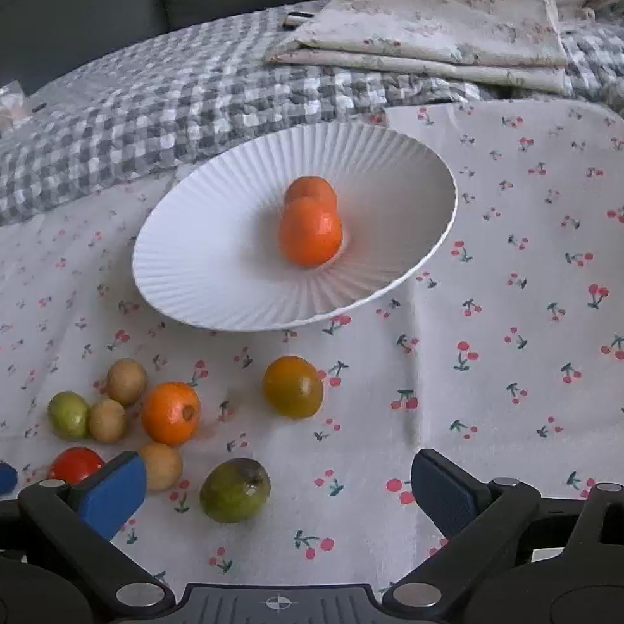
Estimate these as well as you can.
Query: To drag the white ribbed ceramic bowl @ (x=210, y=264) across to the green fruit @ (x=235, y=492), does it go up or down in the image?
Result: Down
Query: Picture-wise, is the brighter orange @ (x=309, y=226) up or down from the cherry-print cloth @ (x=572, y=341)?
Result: Up
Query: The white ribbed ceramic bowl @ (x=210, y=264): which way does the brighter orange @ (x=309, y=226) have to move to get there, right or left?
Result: Left
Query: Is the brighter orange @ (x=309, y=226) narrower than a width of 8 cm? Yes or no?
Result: Yes
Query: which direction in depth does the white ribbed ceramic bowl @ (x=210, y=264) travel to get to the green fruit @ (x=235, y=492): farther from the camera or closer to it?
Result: Closer
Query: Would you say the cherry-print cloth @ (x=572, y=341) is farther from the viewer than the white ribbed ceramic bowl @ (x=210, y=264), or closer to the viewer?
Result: Closer
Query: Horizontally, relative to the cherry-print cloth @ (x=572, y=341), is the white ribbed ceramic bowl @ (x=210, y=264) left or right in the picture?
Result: Left
